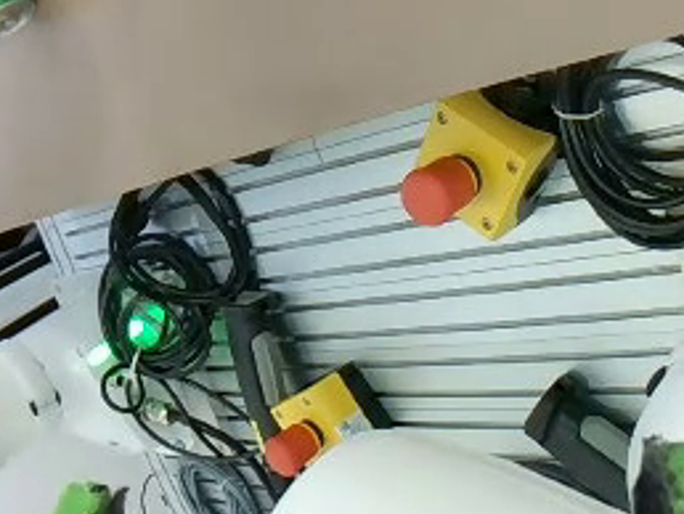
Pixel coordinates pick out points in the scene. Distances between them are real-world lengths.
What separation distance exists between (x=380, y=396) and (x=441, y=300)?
145 mm

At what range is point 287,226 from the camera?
0.842m

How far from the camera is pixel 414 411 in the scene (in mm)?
838

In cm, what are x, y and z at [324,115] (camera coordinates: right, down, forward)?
(-1.0, -8.3, 56.1)

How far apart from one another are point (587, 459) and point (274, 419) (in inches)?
13.02

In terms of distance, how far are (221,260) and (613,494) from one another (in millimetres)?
439

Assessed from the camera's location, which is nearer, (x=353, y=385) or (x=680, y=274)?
(x=680, y=274)

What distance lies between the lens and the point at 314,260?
838mm

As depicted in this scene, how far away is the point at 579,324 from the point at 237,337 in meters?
0.351

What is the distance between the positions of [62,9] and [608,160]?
1.363 ft

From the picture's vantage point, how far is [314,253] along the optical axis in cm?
83.3

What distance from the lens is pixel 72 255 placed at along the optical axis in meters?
1.081

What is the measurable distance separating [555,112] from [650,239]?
96 millimetres

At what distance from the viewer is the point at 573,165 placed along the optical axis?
1.870 feet

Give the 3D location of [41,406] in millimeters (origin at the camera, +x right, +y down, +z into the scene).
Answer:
(-314, 156, 965)

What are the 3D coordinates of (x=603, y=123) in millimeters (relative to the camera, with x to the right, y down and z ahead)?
(156, -80, 558)

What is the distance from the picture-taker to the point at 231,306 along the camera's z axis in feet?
2.937

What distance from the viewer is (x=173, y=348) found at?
3.172 feet

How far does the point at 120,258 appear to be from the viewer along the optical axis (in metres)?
0.953
